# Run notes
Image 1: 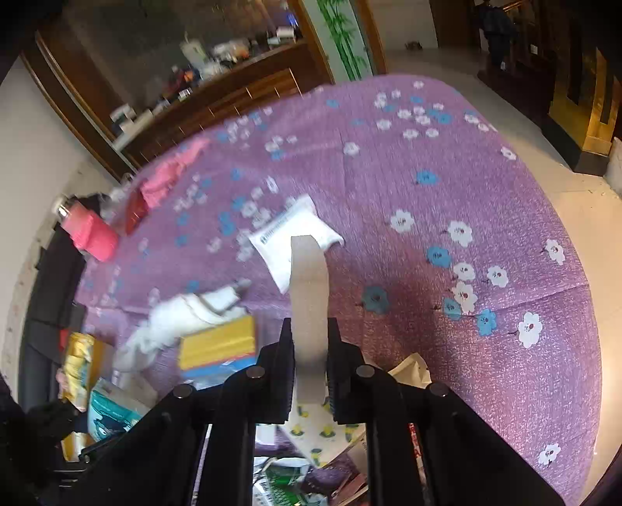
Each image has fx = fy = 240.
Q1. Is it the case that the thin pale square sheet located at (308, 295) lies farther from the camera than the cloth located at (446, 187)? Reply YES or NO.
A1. NO

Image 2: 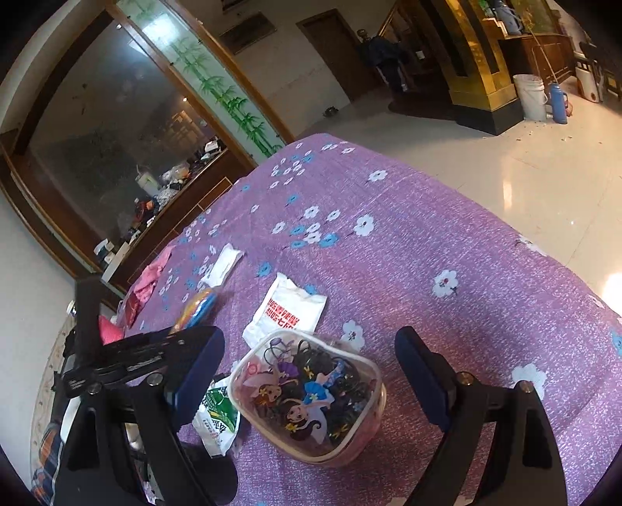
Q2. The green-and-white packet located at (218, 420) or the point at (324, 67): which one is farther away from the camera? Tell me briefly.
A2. Looks like the point at (324, 67).

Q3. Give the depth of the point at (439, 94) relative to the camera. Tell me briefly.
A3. Around 171.5 cm.

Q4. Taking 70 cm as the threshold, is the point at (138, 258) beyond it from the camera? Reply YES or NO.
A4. YES

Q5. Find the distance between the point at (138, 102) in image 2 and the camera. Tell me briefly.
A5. It's roughly 84.5 cm from the lens.

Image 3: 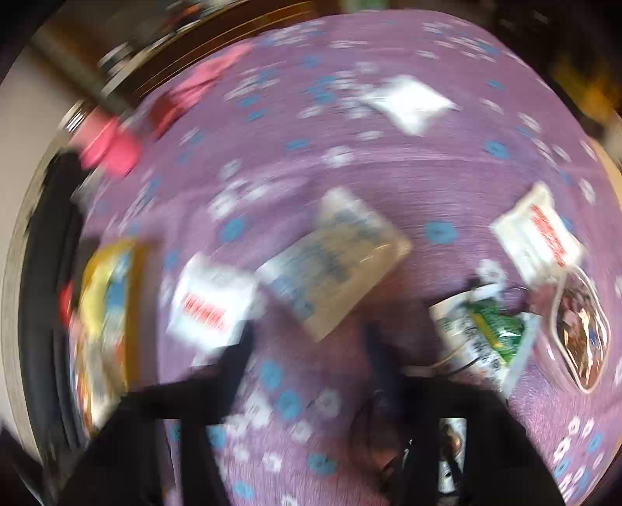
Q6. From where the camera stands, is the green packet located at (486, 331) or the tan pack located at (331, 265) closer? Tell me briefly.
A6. Going with the green packet.

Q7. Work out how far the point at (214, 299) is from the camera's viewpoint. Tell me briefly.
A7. 19.0 cm.

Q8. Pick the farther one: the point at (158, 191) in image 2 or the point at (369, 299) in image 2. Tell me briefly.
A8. The point at (158, 191) in image 2 is further away.

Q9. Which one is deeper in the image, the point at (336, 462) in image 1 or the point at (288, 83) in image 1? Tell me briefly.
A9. Looks like the point at (288, 83) in image 1.

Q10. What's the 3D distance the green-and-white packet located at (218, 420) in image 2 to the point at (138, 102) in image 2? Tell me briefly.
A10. Best guess: 152.3 cm.

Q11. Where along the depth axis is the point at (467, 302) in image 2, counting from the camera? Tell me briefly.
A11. 12.0 cm, roughly.

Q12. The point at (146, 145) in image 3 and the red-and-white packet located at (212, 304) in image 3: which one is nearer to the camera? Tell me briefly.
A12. Closer: the red-and-white packet located at (212, 304) in image 3

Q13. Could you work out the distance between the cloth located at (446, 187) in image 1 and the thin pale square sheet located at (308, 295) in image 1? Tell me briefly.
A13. Roughly 20.4 cm.

